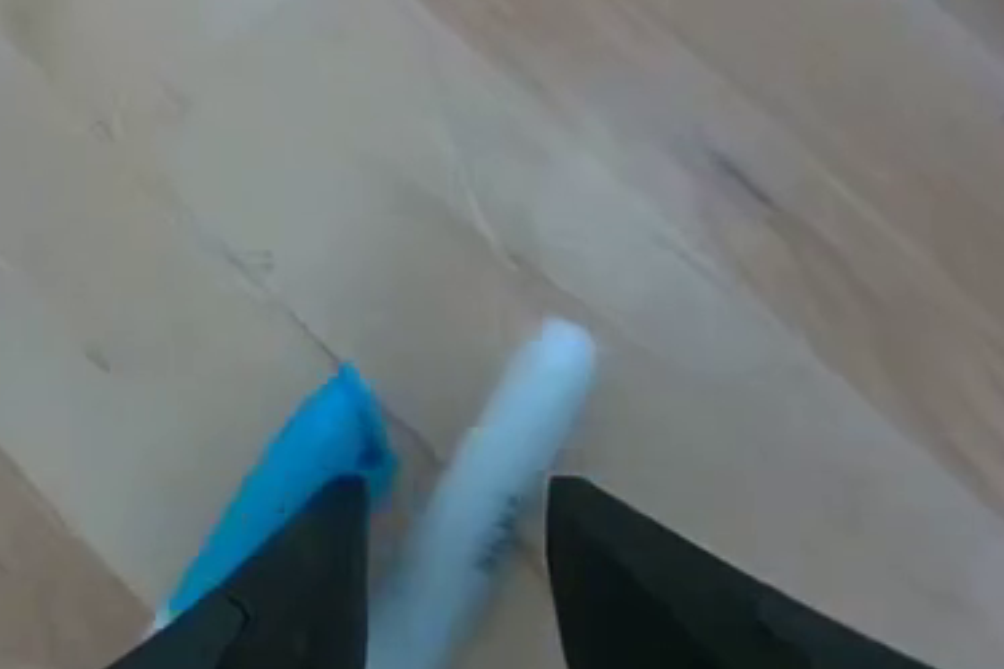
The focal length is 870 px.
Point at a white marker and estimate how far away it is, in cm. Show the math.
Location: (438, 581)
Opposite edges: (435, 488), (514, 529)
Size in the image = √((514 - 435)² + (529 - 488)²) = 89 px
Actual size ≈ 1.1 cm
Depth = focal length × actual size / size in the image = 870 × 1.1 / 89 = 10.8 cm
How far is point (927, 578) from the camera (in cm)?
10.8
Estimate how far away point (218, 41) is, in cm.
12.4
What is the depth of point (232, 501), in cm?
11.9
